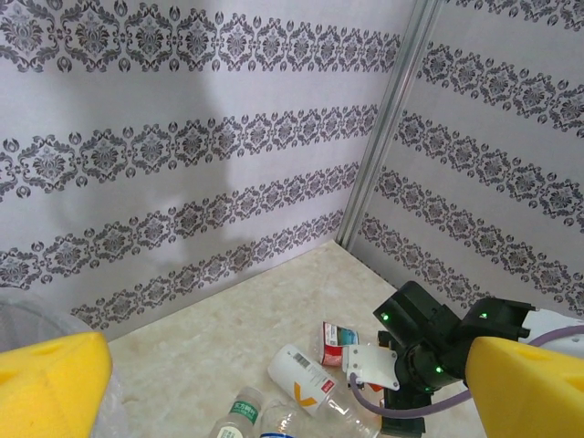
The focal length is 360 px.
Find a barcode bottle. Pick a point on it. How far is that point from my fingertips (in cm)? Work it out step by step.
Where the fingertips would meet: at (288, 353), depth ~ 9.4 cm
Barcode bottle: at (327, 399), depth ~ 53.1 cm
Ahead = object depth - fingertip depth = 53.1 - 9.4 = 43.7 cm
Right of the fingertips ~ 6.1 cm
Down from the fingertips ~ 22.9 cm
Distance = sqrt(ahead**2 + right**2 + down**2) = sqrt(43.7**2 + 6.1**2 + 22.9**2) = 49.7 cm
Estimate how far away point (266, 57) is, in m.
0.514
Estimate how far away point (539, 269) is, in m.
0.653
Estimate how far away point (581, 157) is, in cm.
56.5
